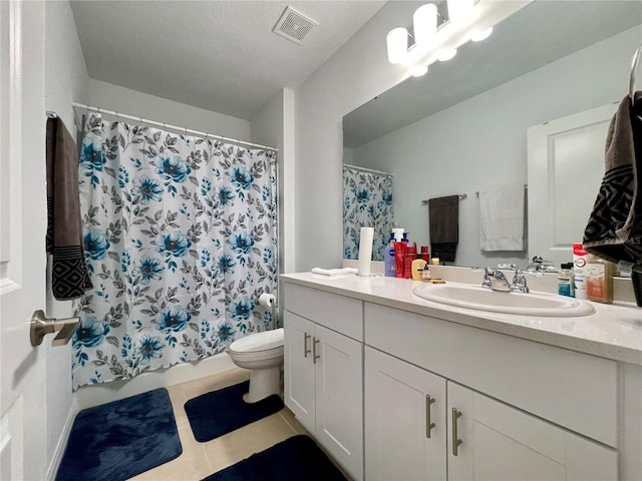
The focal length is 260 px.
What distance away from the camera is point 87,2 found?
147 centimetres

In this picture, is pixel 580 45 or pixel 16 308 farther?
pixel 580 45

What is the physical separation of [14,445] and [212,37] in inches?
84.4

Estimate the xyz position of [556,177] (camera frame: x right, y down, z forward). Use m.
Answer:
(0.84, -0.22, 0.94)

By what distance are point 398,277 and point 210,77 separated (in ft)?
7.01

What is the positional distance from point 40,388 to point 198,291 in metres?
1.52

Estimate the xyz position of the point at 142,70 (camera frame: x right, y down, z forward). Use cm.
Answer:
(-138, -132, 203)

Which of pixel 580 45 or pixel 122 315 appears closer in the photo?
pixel 580 45

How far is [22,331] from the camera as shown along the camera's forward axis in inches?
16.3

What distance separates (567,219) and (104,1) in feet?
8.17

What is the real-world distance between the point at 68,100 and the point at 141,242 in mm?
879

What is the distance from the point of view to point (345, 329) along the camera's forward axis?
1090mm

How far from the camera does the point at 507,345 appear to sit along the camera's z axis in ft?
2.05

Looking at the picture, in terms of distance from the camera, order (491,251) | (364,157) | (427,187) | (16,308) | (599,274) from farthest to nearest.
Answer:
(364,157) → (427,187) → (491,251) → (599,274) → (16,308)

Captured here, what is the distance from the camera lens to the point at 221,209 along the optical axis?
6.79 ft

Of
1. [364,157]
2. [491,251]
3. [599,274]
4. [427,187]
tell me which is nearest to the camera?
[599,274]

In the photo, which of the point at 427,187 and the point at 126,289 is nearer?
the point at 427,187

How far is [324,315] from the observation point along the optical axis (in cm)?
121

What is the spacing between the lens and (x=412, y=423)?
827 millimetres

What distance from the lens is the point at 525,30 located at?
1009 mm

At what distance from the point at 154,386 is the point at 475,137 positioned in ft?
8.21

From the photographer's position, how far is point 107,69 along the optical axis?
2.02 meters

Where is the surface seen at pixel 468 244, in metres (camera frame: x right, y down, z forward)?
(0.67, 0.02, 1.20)
